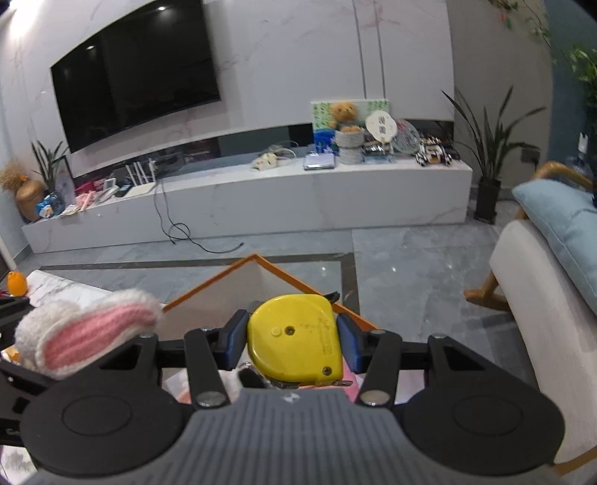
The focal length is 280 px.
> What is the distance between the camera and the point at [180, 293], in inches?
In this image, the depth of the point at [180, 293] is roughly 44.9 inches.
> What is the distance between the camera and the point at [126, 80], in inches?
In this image, the depth of the point at [126, 80] is roughly 44.2 inches.
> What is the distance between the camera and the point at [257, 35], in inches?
In this image, the depth of the point at [257, 35] is roughly 41.9 inches.
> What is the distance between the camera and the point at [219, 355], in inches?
In this image, the depth of the point at [219, 355] is roughly 3.7 inches.
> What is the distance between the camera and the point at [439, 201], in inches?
In this image, the depth of the point at [439, 201] is roughly 48.3 inches.
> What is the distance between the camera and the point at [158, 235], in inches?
In this image, the depth of the point at [158, 235] is roughly 59.4 inches.
